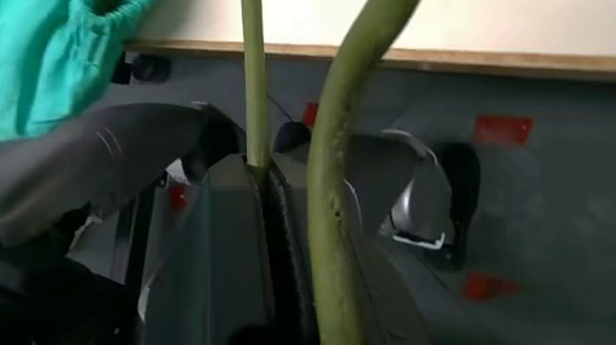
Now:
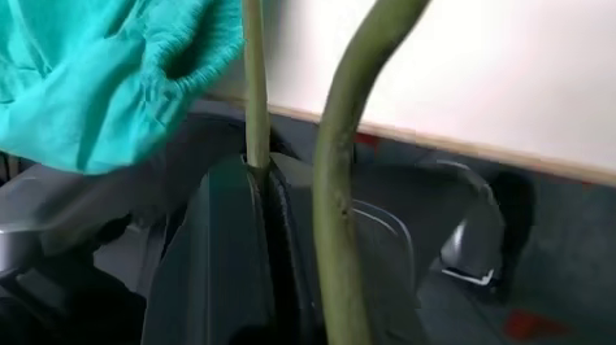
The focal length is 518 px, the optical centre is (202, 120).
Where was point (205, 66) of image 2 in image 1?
[130, 2]
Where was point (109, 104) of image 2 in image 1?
[43, 59]
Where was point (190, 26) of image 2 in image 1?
out of view
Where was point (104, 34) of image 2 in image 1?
out of view
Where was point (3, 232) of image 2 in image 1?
out of view
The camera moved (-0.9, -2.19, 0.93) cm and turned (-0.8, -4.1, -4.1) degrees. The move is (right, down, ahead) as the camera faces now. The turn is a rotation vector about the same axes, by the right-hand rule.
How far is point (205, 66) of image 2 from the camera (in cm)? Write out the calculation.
Same point in image 1: (130, 2)
Lens distortion: small
Without the rotation = (130, 2) rotated by (0.8, 4.1, 4.1) degrees = (176, -8)
Disparity in y = -8 - 66 = -74 px
Pixels from centre = -8 - 120 = -128 px
Depth = (focal length · move down - pixels from centre · move ahead) / disparity = (518 · (-2.19) - (-128) · 0.93) / (-74) = (-1134.42 - (-119.04)) / (-74) = -1015.38 / (-74) = 13.7 cm
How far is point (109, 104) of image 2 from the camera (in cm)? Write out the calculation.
Same point in image 1: (43, 59)
Lens distortion: small
Without the rotation = (43, 59) rotated by (0.8, 4.1, 4.1) degrees = (87, 43)
Disparity in y = 43 - 104 = -61 px
Pixels from centre = 43 - 120 = -77 px
Depth = (focal length · move down - pixels from centre · move ahead) / disparity = (518 · (-2.19) - (-77) · 0.93) / (-61) = (-1134.42 - (-71.61)) / (-61) = -1062.81 / (-61) = 17.4 cm
